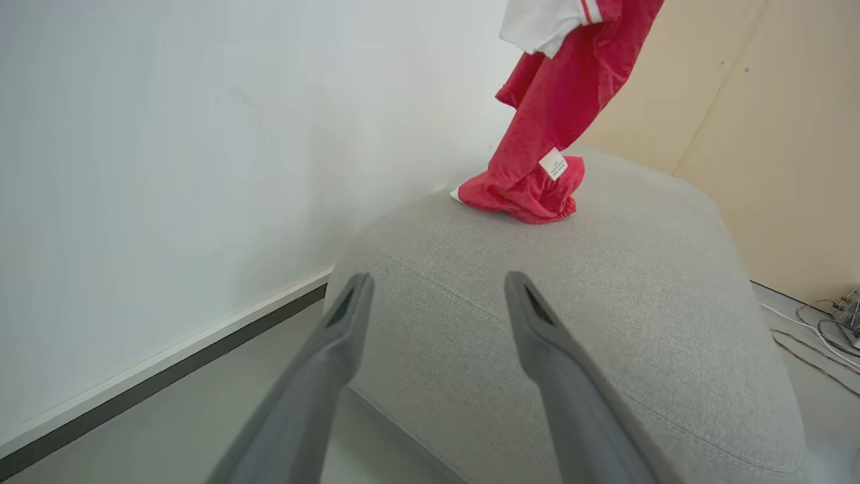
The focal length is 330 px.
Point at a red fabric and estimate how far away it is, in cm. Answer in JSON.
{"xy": [560, 89], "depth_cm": 35.7}
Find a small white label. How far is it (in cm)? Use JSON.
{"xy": [553, 162], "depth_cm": 40.6}
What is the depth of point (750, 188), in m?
1.074
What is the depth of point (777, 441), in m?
0.270
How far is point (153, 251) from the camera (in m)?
0.425
